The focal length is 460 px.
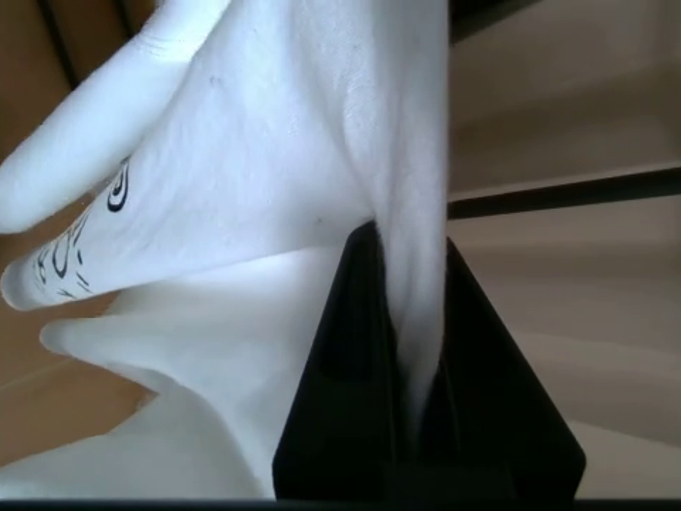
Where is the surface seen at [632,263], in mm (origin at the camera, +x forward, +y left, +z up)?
(510, -341, -9)

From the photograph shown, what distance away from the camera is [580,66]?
49.2 centimetres

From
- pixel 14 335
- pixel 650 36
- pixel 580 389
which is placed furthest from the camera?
pixel 14 335

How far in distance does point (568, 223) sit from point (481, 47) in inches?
10.22

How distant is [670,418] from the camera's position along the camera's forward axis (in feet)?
1.691

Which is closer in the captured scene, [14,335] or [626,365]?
[626,365]

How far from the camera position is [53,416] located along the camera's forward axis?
39.95 inches

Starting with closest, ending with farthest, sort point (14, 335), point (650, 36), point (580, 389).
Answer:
point (650, 36) → point (580, 389) → point (14, 335)

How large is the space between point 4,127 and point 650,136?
44.42 inches

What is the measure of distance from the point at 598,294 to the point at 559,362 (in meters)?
0.129

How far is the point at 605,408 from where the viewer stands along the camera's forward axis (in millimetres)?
587

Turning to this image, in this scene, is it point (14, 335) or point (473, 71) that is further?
point (14, 335)

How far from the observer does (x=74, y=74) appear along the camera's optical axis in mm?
1024

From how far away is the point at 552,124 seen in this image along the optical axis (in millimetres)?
545

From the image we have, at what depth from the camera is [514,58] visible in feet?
1.840

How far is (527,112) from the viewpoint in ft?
1.873

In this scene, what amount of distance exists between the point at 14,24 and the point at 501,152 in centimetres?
101.2

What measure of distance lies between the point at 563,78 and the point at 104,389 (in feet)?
3.625

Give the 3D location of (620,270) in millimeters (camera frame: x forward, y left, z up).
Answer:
(523, -335, -18)

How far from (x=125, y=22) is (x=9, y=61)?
265 mm

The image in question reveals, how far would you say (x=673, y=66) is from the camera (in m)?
0.425

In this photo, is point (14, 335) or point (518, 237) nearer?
point (518, 237)

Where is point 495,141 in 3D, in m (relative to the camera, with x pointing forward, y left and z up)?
(0.622, -0.217, 0.159)
